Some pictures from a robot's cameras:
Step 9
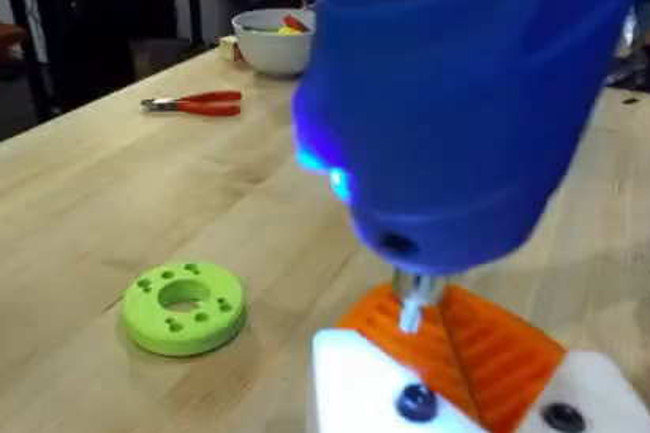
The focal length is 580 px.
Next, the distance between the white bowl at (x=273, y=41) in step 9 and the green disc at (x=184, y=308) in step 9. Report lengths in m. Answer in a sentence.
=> The estimated distance from the green disc at (x=184, y=308) in step 9 to the white bowl at (x=273, y=41) in step 9 is 0.516 m.
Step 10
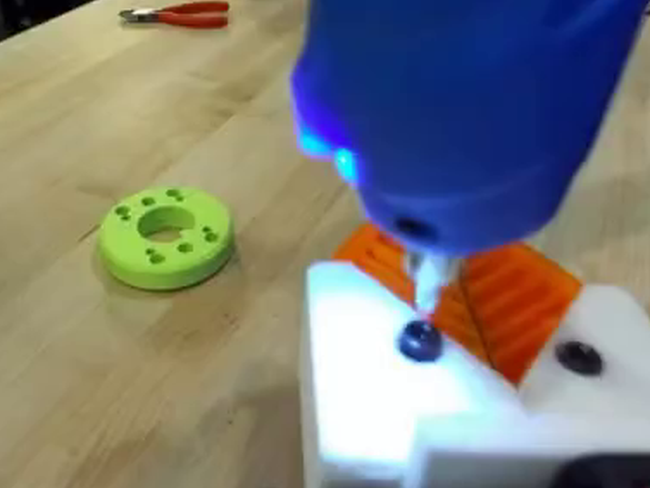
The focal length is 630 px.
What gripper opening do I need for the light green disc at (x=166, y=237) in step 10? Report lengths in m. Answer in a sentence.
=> Measured across, the light green disc at (x=166, y=237) in step 10 comes to 0.089 m.
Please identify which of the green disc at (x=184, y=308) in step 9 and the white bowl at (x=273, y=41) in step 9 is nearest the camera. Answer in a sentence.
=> Measured from the camera, the closer of the green disc at (x=184, y=308) in step 9 and the white bowl at (x=273, y=41) in step 9 is the green disc.
